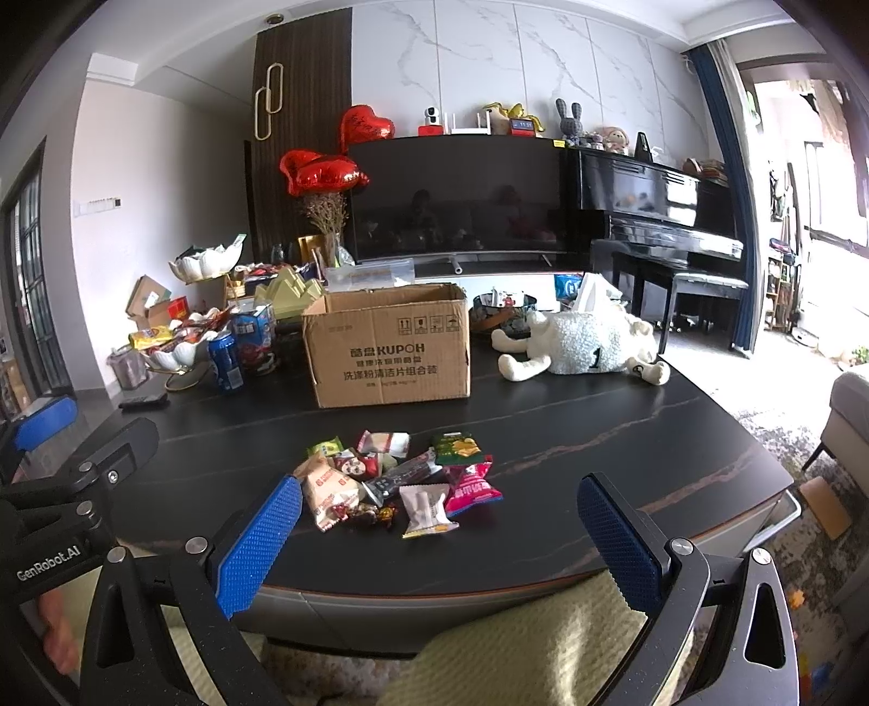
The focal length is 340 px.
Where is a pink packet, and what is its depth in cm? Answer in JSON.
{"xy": [468, 491], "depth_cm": 30.9}
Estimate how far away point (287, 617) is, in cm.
26.1
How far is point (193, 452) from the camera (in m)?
0.396
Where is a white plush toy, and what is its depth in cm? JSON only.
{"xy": [604, 339], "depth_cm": 52.6}
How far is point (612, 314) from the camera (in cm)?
55.0
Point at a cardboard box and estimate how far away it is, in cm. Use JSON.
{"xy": [378, 346], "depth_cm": 45.6}
